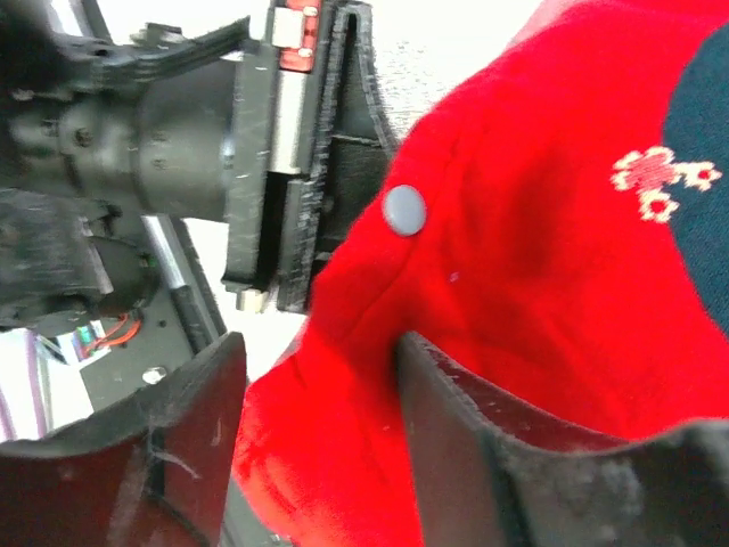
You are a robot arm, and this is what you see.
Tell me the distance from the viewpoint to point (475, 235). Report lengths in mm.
I'd say 153 mm.

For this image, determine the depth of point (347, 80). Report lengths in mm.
Roughly 150 mm.

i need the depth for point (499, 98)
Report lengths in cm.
I'd estimate 15.0 cm.

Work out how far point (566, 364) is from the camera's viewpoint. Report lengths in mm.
Roughly 145 mm.

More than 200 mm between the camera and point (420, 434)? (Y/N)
N.

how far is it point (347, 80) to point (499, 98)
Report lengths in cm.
It comes to 4.6 cm.

